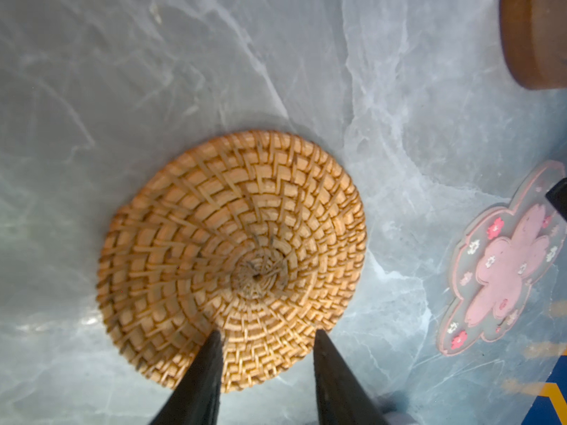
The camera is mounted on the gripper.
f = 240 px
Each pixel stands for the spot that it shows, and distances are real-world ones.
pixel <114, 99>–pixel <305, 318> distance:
107 mm
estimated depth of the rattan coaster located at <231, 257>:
88 mm
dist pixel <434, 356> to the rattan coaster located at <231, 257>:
203 mm
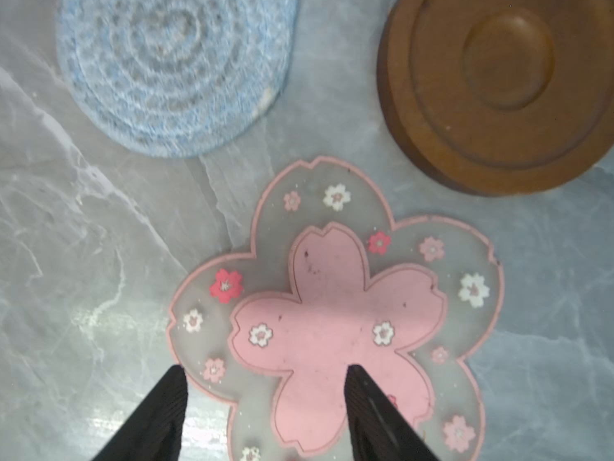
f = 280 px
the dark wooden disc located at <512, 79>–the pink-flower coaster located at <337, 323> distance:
129 mm
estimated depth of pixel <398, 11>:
124 mm
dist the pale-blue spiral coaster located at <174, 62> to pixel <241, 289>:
100 mm
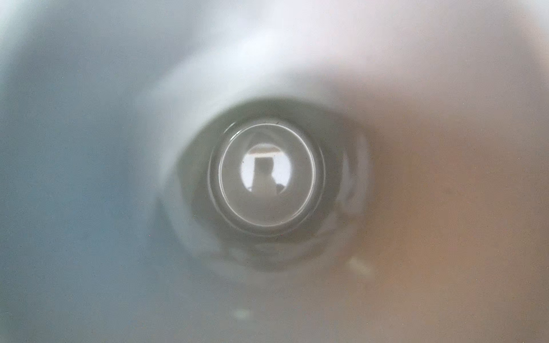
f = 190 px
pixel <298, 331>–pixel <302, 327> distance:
2 mm
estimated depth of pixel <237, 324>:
59 mm
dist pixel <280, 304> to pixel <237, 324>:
17 mm
